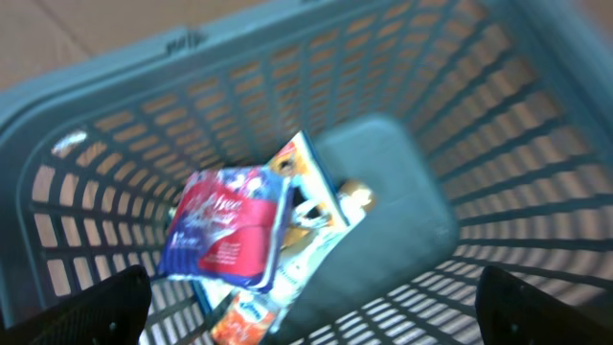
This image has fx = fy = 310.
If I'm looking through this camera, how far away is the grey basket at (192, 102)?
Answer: 10.4 inches
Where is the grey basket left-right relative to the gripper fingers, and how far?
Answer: Left: 3.9 inches
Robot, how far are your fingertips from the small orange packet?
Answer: 12.2 inches
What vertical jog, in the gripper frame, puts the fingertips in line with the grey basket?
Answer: Up: 0.4 inches
